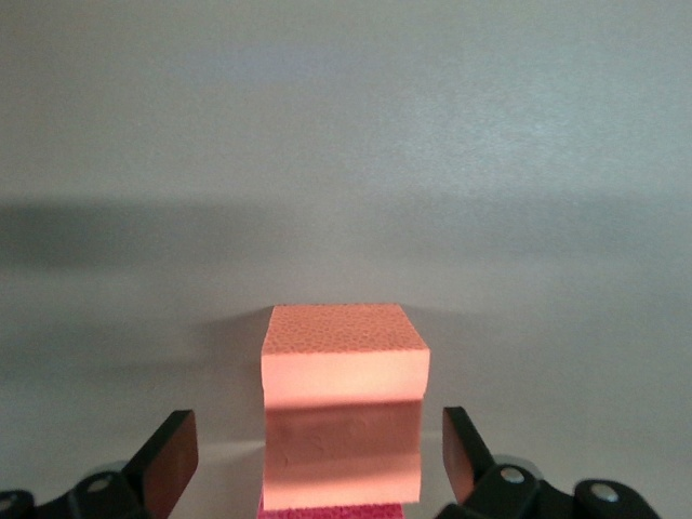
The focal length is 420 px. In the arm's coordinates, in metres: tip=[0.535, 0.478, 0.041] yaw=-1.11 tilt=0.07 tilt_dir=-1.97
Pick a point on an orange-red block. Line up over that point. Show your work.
Orange-red block: pixel (343, 380)
Where the gripper would land: (321, 413)
Error right in the picture ≈ 0.008 m
Error up in the picture ≈ 0.024 m
Picture right, in the arm's axes = (cos(yaw), sin(yaw)) = (cos(-1.11), sin(-1.11)) = (0.445, -0.896)
Picture up, in the arm's axes = (-sin(yaw), cos(yaw)) = (0.896, 0.445)
Move = error right · picture right + error up · picture up = 0.008 · (0.445, -0.896) + 0.024 · (0.896, 0.445) = (0.025, 0.004) m
Goal = tip + move = (0.535, 0.478) + (0.025, 0.004) = (0.560, 0.482) m
Length of the move = √(0.025² + 0.004²) = 0.025 m
Lined up already (within 0.02 m)? 0.025 ≥ 0.02, so no
